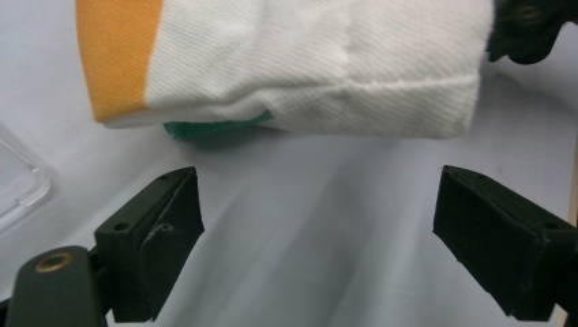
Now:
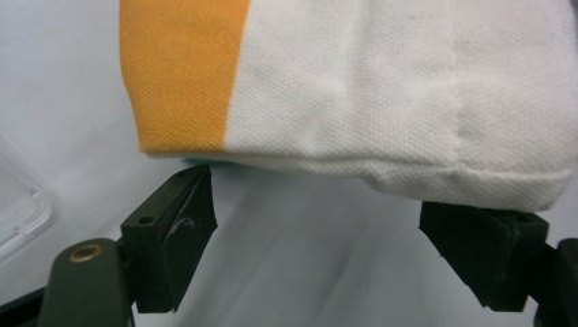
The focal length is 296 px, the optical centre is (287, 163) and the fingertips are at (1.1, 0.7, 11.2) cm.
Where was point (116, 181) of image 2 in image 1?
[112, 157]
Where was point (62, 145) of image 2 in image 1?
[57, 124]
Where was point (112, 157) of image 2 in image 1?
[107, 135]
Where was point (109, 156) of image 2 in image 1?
[104, 134]
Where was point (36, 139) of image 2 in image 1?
[32, 120]
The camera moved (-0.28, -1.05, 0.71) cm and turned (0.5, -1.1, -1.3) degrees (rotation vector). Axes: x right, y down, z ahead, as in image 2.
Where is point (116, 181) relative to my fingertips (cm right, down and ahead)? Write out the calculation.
Same point in image 1: (112, 157)
Lens distortion: small
With the camera's turn undone = (112, 157) rotated by (-0.5, 1.1, 1.3) degrees = (120, 156)
Disparity in y = 156 - 181 = -25 px
Pixels from centre = 156 - 163 = -7 px
Depth = (focal length * move down - pixels from centre * move ahead) / disparity = (296 * (-1.05) - (-7) * 0.71) / (-25) = (-310.8 - (-4.97)) / (-25) = -305.83 / (-25) = 12.2 cm
Right of the camera = (x - centre x) * depth / focal length = (116 - 287) * 12.2 / 296 = -7.0 cm
Down from the camera = (y - centre y) * depth / focal length = (181 - 163) * 12.2 / 296 = 0.7 cm
Offset = (right, down, depth) - fingertips = (-7.0, 0.7, 12.2) - (1.1, 0.7, 11.2) = (-8.1, 0.0, 1.0) cm
Between the fingers? no
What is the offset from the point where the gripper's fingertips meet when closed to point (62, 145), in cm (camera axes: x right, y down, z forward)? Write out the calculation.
Same point in image 1: (57, 124)
Lens distortion: small
With the camera's turn undone = (57, 124) rotated by (-0.5, 1.1, 1.3) degrees = (67, 122)
Disparity in y = 122 - 145 = -23 px
Pixels from centre = 122 - 163 = -41 px
Depth = (focal length * move down - pixels from centre * move ahead) / disparity = (296 * (-1.05) - (-41) * 0.71) / (-23) = (-310.8 - (-29.11)) / (-23) = -281.69 / (-23) = 12.2 cm
Right of the camera ≈ -9.4 cm
Down from the camera ≈ -0.8 cm
Offset = (right, down, depth) - fingertips = (-9.4, -0.8, 12.2) - (1.1, 0.7, 11.2) = (-10.5, -1.5, 1.0) cm
Between the fingers? no
